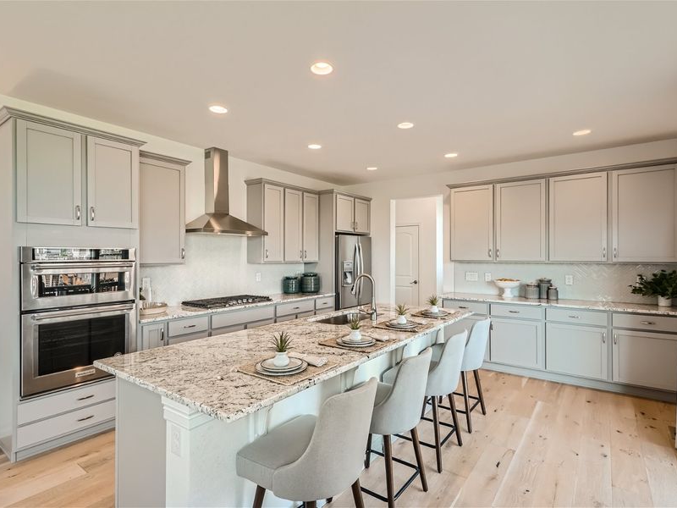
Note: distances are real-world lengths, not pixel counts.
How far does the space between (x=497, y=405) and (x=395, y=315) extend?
142cm

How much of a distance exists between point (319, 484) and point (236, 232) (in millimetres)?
3084

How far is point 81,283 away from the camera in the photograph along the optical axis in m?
2.85

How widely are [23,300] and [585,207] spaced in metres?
5.24

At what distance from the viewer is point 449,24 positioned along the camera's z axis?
6.36ft

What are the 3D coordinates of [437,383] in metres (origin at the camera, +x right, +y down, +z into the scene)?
(0.64, 0.84, 2.40)

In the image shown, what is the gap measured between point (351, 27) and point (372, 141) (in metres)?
2.02

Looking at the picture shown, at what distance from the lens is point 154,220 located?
3.58 metres

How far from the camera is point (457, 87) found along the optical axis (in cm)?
266

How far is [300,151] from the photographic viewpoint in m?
4.36

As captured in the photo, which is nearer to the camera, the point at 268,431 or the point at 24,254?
the point at 268,431

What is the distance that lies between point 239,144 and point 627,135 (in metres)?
4.02

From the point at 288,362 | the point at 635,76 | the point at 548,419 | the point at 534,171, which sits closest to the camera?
the point at 288,362

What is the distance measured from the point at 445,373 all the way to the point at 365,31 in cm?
209

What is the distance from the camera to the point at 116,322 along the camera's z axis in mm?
3027

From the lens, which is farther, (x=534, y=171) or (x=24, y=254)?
(x=534, y=171)

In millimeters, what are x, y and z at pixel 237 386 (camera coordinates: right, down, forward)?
(-400, 525, 1480)

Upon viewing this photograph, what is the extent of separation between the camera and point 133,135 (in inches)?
144

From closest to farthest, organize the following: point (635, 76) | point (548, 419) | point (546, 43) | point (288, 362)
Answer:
point (288, 362) → point (546, 43) → point (635, 76) → point (548, 419)

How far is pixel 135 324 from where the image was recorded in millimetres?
3120

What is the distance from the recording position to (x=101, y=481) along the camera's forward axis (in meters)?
2.36

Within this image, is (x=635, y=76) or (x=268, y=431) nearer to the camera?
(x=268, y=431)

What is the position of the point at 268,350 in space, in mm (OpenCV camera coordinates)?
(-387, 533, 2071)
